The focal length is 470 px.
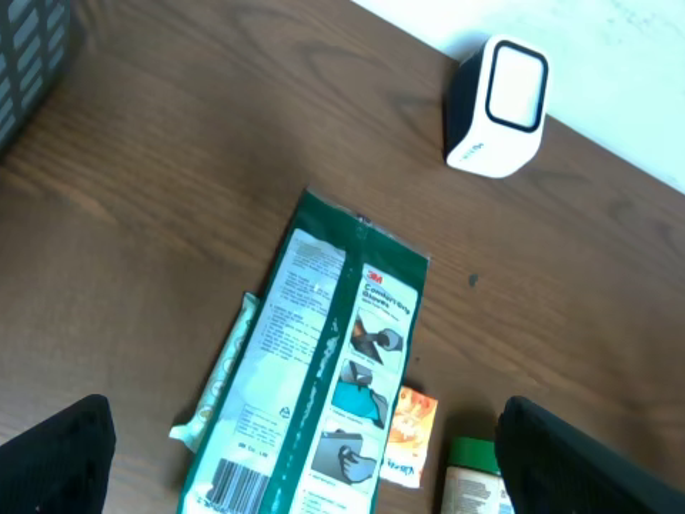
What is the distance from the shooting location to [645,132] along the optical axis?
0.62m

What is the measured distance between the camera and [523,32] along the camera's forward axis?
1.734ft

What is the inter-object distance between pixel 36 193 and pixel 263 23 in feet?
0.92

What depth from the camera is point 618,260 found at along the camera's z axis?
2.003ft

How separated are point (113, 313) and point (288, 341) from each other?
136 millimetres

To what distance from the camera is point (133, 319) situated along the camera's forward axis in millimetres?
343

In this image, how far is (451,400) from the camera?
17.68 inches

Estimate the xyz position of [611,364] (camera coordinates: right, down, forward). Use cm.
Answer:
(30.5, 12.3, 55.4)

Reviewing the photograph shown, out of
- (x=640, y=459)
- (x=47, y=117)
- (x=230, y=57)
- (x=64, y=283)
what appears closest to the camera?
(x=64, y=283)

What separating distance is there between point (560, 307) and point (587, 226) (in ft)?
0.42

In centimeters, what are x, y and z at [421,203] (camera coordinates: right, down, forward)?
(8.2, -5.6, 49.7)

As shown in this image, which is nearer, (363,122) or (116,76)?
(116,76)

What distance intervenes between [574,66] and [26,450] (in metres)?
0.63

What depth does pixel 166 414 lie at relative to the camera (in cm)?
33.6

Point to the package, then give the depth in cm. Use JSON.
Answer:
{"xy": [320, 377], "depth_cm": 35.6}

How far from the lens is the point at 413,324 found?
16.70 inches

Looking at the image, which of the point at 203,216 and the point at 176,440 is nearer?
the point at 176,440

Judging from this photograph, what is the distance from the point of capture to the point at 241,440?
315 millimetres
